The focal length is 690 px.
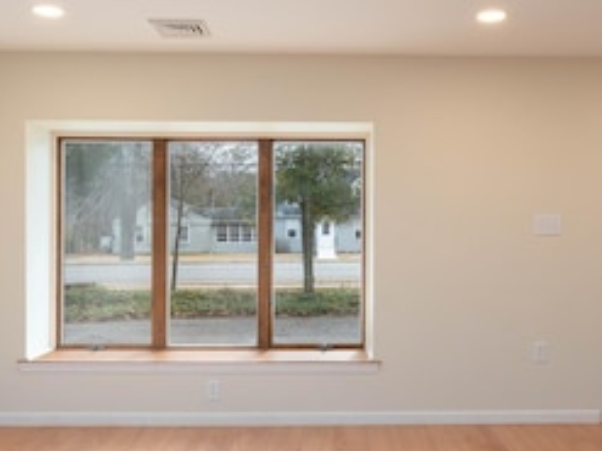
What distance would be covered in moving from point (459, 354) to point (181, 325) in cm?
198

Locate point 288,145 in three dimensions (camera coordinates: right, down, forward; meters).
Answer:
(-0.07, -0.57, 5.01)

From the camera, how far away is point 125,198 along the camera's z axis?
5.04 m

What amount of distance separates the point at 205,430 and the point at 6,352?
140 cm

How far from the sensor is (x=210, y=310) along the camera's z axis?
16.4 feet

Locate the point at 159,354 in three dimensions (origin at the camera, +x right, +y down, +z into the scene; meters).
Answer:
(-0.96, 0.90, 4.81)

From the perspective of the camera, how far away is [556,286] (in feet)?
14.6

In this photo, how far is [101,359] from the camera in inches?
183

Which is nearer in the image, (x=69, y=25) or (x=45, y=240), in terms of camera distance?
(x=69, y=25)

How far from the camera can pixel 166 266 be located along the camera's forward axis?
5.00 m

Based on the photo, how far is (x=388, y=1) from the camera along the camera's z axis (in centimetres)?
343

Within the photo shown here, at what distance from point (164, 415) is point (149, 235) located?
128 centimetres

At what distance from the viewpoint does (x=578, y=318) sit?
4.45 m

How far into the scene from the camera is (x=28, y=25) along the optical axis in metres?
4.03

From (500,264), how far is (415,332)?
726mm

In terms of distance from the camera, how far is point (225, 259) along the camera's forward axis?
502cm

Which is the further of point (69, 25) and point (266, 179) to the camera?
point (266, 179)

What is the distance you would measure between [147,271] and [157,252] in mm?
161

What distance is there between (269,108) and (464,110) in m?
1.29

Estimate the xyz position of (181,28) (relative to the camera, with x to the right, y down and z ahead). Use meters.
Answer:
(-0.66, -1.10, 3.97)
